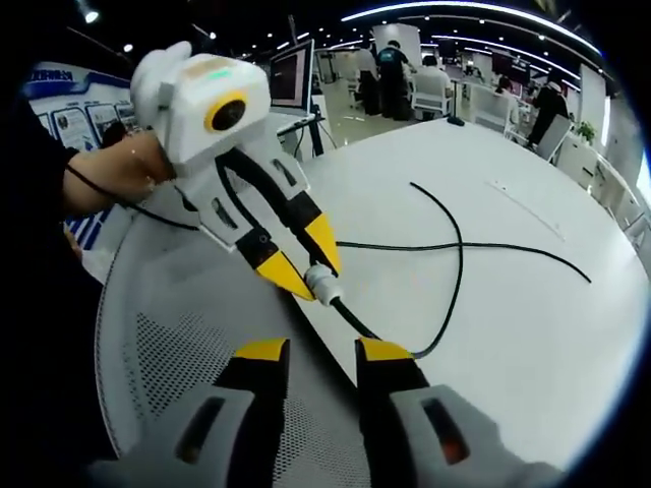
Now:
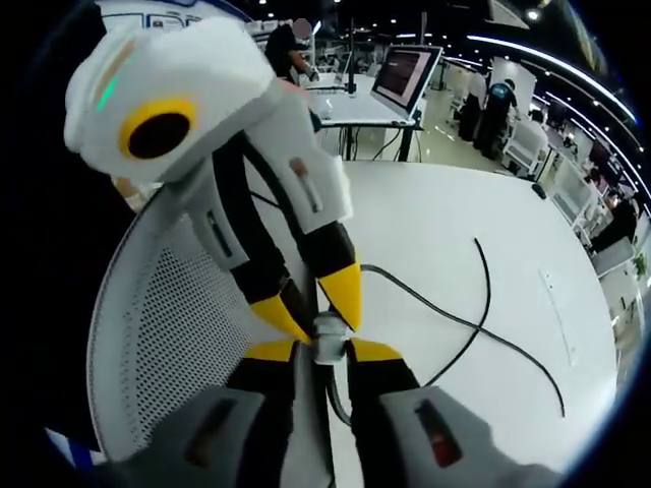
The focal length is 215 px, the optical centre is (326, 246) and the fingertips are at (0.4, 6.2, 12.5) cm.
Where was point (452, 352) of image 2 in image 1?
[451, 276]
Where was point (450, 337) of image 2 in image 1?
[437, 264]
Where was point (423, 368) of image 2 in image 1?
[431, 312]
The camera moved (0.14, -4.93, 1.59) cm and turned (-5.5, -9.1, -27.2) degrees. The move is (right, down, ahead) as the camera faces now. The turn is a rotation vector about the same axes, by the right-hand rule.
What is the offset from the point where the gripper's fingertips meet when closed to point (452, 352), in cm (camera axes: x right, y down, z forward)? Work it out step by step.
Same point in image 1: (451, 276)
Lens distortion: too large to triangulate
Depth by eye ≈ 25.8 cm
Right of the camera ≈ 19.3 cm
Down from the camera ≈ 16.2 cm
Offset = (right, down, depth) - fingertips = (19.3, 16.2, 25.8) - (0.4, 6.2, 12.5) = (18.9, 10.0, 13.3) cm
Is that point where the fingertips would close? no
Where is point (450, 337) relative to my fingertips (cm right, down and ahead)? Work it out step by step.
Same point in image 1: (437, 264)
Lens distortion: too large to triangulate
Depth by eye ≈ 27.4 cm
Right of the camera ≈ 19.4 cm
Down from the camera ≈ 14.2 cm
Offset = (right, down, depth) - fingertips = (19.4, 14.2, 27.4) - (0.4, 6.2, 12.5) = (19.0, 8.0, 14.9) cm
Is that point where the fingertips would close? no
